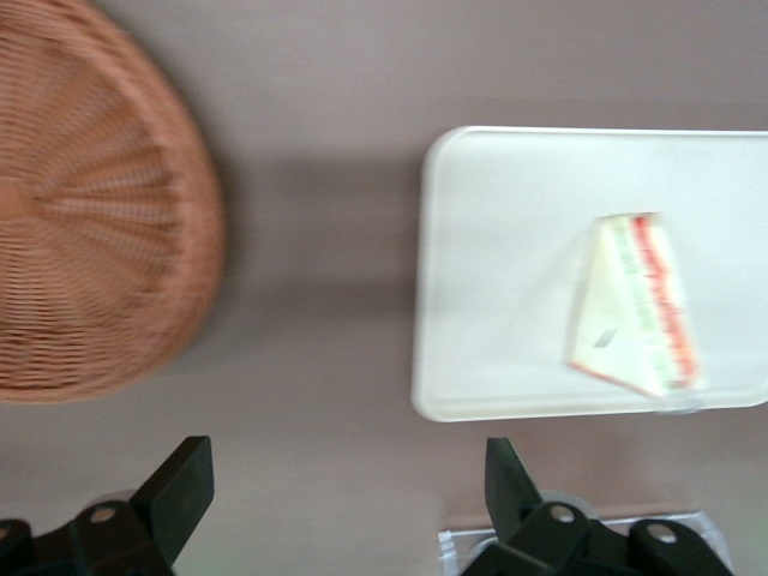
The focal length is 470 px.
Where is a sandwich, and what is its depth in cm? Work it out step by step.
Location: (639, 306)
Endpoints: (599, 221), (641, 393)
Span in pixels = sqrt((641 - 599)^2 + (393 - 221)^2) = 177 px
Actual span ≈ 14.2 cm
Distance from the camera = focal length * actual span / span in pixels = 470 * 14.2 / 177 = 37.7 cm
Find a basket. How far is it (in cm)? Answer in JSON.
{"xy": [97, 216], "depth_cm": 33.3}
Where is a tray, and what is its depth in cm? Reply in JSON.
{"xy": [498, 270], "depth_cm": 39.4}
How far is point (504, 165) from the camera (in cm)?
35.7
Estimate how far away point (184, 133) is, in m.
0.274
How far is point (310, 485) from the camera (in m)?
0.476
